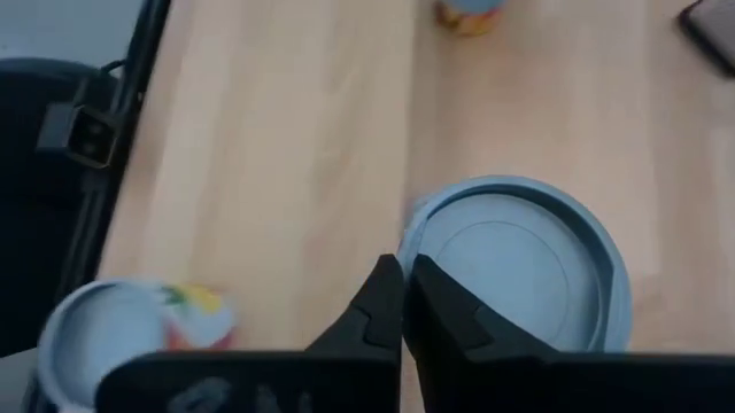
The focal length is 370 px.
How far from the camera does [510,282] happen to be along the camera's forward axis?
0.112 meters

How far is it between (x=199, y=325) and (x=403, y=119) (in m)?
0.200

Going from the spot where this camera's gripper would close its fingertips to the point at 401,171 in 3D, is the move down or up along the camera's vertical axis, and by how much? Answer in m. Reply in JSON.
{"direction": "up", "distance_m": 0.045}

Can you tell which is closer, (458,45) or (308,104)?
(308,104)

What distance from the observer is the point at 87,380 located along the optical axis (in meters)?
0.183

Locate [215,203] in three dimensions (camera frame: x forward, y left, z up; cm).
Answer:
(28.3, 11.5, 0.3)

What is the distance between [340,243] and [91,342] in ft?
0.503

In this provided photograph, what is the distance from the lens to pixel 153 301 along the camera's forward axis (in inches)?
7.43

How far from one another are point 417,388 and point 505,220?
22.2 centimetres

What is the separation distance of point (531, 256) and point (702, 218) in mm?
298

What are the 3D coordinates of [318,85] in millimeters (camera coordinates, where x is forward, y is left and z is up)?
(299, 38, 98)

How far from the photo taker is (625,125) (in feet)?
1.073

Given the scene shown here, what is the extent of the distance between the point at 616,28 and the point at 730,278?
23.9cm

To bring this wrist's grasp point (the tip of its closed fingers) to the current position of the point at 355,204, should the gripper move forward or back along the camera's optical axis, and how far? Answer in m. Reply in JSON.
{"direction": "forward", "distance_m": 0.168}

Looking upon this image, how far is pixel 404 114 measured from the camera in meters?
0.290

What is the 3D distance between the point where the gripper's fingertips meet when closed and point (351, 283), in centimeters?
16.1

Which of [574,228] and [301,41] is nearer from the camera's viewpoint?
[574,228]

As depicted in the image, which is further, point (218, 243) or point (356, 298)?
point (218, 243)

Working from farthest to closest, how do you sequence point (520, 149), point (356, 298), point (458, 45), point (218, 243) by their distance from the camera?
point (458, 45)
point (520, 149)
point (218, 243)
point (356, 298)

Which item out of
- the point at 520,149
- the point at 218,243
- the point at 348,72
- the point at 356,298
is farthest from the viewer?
the point at 520,149

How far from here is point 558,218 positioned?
0.381 feet

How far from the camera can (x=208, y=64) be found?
1.018 feet

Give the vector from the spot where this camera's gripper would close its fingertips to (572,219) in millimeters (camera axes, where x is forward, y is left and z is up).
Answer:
(4, -53, 15)

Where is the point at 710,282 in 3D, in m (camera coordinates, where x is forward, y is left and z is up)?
(0.295, -0.275, -0.061)

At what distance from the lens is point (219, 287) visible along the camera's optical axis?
10.61 inches

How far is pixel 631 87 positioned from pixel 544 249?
31.2cm

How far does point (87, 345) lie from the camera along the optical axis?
18.8cm
